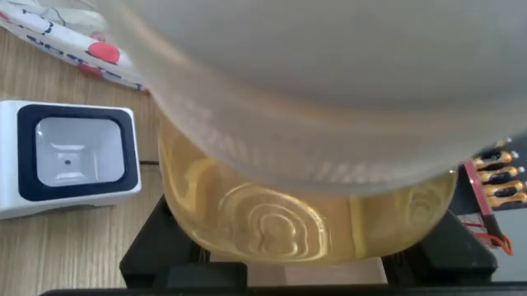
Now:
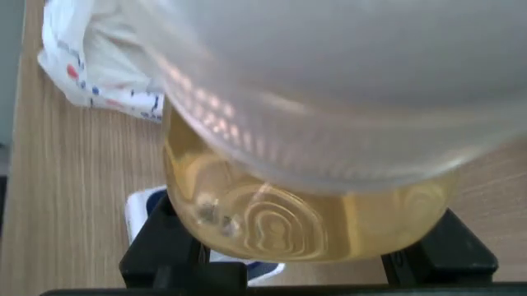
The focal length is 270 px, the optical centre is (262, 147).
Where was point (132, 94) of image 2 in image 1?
[24, 13]
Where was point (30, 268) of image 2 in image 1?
out of view
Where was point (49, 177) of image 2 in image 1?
out of view
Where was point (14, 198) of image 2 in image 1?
out of view
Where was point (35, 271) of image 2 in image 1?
out of view
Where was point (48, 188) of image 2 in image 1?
out of view
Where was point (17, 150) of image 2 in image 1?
out of view
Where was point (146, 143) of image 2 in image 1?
[26, 66]
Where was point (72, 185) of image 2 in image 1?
out of view
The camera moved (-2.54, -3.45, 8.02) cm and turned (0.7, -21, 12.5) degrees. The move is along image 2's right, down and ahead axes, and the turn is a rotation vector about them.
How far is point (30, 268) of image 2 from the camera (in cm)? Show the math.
Match in image 1: out of view, so can't triangulate
Depth ~ 20.2 cm
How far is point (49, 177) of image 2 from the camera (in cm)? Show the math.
Match in image 1: out of view, so can't triangulate
Depth ~ 23.2 cm
